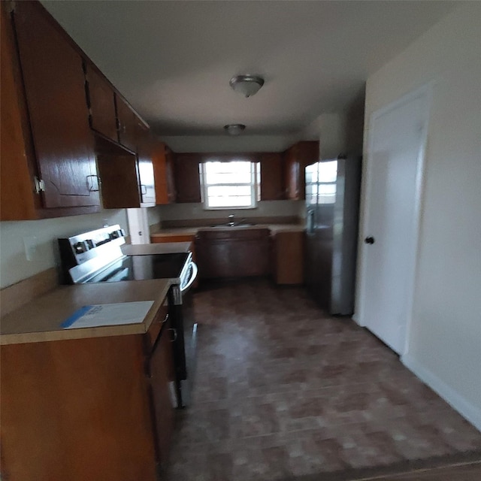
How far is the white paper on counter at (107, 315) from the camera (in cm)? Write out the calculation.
Endpoints: (64, 320), (148, 313)
True size ≈ 35.4 cm
Size in the image = √((148 − 64)² + (320 − 313)²) = 84 px
Focal length ≈ 260 px
Depth = focal length × true size / size in the image = 260 × 35.4 / 84 = 109.6 cm
